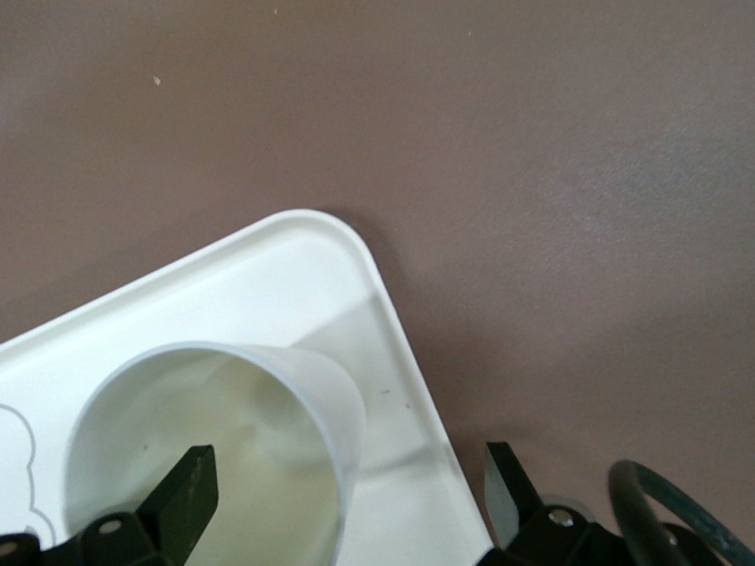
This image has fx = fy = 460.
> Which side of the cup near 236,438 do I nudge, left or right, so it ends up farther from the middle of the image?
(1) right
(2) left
(1) right
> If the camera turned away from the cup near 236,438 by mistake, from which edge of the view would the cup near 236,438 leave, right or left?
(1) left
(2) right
(1) left
